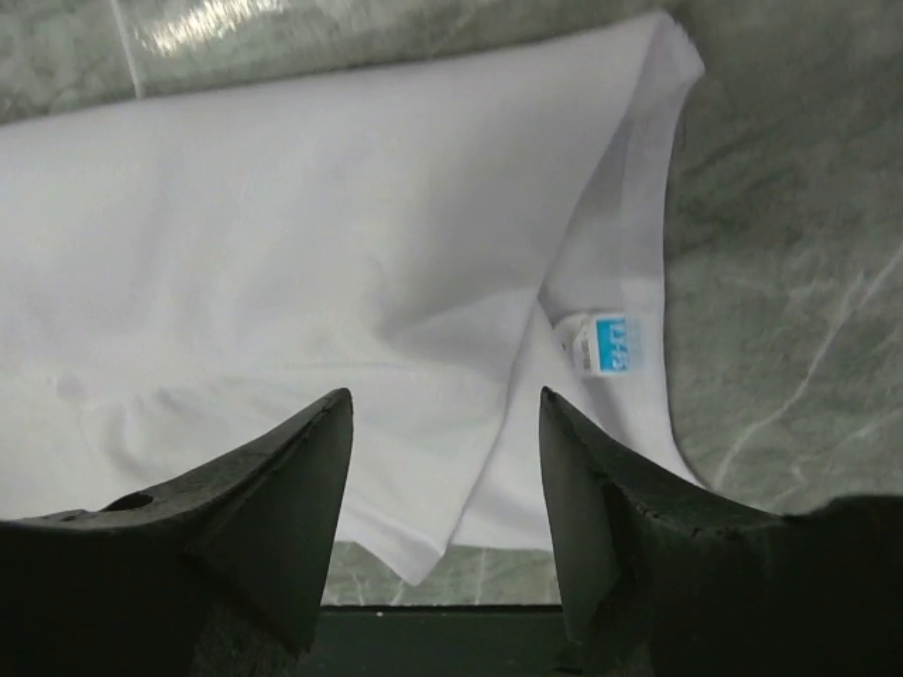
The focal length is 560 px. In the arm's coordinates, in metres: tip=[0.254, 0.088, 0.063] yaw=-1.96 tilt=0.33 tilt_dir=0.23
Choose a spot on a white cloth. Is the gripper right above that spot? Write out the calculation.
White cloth: pixel (223, 257)
Going straight down, the gripper lands at: (480, 299)
Offset right in the image ≈ -0.095 m
Offset up in the image ≈ 0.008 m
Image right, in the arm's axes = (cos(yaw), sin(yaw)) = (cos(-1.96), sin(-1.96)) = (-0.379, -0.925)
Image up, in the arm's axes = (-sin(yaw), cos(yaw)) = (0.925, -0.379)
Move = offset right × image right + offset up × image up = -0.095 × (-0.379, -0.925) + 0.008 × (0.925, -0.379) = (0.043, 0.085) m
Target = tip + move = (0.254, 0.088) + (0.043, 0.085) = (0.297, 0.173) m
Length of the move = √(0.043² + 0.085²) = 0.095 m
Lined up (within 0.02 m)? 0.095 ≥ 0.02, so no
